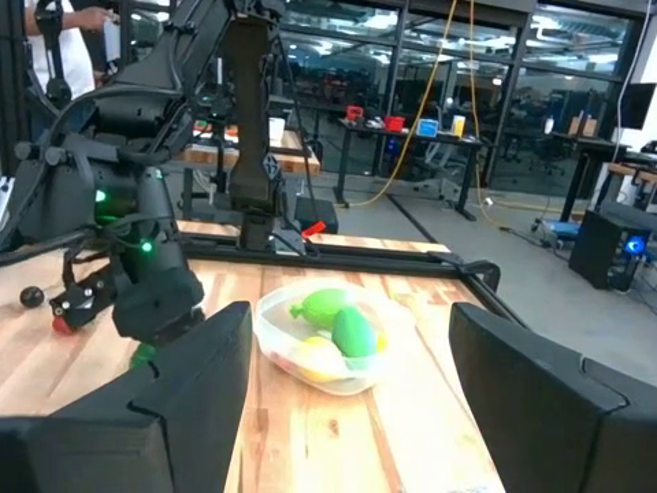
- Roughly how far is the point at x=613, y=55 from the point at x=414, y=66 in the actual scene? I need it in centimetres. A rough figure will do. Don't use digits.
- two hundred three centimetres
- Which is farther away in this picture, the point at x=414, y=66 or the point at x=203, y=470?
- the point at x=414, y=66
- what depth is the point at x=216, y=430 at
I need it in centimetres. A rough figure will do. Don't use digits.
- eight centimetres
